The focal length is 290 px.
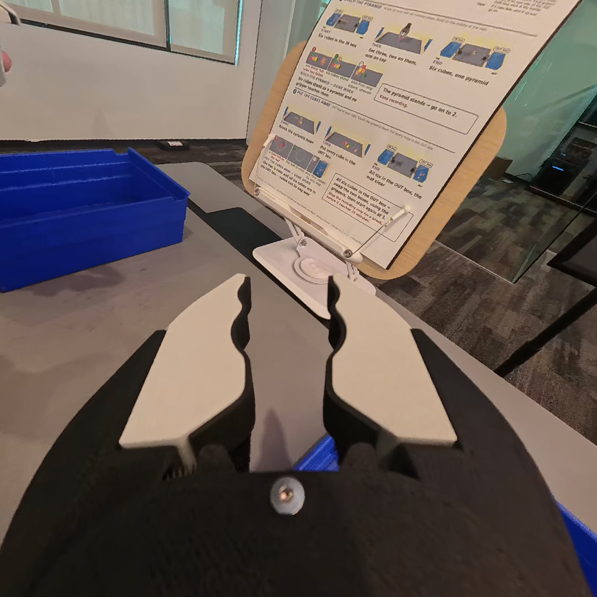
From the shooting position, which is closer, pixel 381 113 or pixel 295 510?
pixel 295 510

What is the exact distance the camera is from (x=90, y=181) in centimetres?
54.0

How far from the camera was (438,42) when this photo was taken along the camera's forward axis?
340mm

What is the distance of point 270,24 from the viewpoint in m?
2.711

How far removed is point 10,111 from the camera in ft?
6.451

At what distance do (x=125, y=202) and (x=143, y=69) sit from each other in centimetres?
263.1

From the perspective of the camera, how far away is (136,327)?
39.2cm

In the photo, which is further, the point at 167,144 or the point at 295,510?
the point at 167,144

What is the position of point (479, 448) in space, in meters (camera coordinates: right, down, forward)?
(0.038, 0.031, 0.063)

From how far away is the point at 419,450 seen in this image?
62 millimetres

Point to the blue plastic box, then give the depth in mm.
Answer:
[64, 203], 532 mm

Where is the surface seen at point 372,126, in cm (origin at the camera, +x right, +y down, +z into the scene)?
(9.7, -22.6, 37.8)

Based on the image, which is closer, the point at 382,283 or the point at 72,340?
the point at 72,340

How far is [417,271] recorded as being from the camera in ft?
7.101

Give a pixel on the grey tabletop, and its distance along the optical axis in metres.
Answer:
[57,338], 0.352 metres

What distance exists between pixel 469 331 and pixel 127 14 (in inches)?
131.31

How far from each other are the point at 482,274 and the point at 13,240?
2752 millimetres

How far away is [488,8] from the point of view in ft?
1.054
